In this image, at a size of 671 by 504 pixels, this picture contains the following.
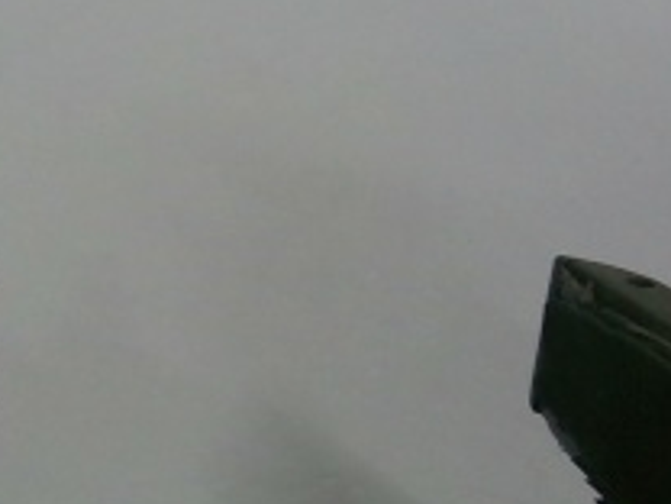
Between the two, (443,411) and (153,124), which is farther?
(153,124)

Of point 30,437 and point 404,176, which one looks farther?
point 404,176

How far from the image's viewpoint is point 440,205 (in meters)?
0.19

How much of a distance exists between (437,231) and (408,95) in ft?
0.16

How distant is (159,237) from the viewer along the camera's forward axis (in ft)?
0.57

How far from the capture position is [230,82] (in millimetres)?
208

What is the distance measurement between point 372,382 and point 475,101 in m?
0.10

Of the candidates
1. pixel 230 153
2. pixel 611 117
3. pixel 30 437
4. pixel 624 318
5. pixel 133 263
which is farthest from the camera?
pixel 611 117

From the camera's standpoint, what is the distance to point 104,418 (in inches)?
5.66

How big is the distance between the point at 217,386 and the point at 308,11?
0.14 meters

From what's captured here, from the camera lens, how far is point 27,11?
221 millimetres

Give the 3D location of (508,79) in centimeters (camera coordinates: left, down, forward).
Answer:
(-4.9, -5.0, 21.9)

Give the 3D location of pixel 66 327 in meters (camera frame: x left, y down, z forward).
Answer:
(0.062, 0.018, 0.155)

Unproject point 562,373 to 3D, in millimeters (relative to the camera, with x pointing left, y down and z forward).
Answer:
(-28, 15, 94)

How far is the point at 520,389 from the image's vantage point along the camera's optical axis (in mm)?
160

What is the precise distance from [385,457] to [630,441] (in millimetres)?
71

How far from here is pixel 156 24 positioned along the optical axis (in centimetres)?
22.2

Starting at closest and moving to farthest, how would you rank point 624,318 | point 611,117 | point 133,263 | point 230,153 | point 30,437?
point 624,318, point 30,437, point 133,263, point 230,153, point 611,117

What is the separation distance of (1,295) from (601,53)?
0.19m

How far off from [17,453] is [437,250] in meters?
0.11

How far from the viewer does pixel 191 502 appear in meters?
0.14

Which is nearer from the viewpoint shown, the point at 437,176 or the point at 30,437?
the point at 30,437

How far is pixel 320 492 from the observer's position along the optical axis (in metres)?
0.14
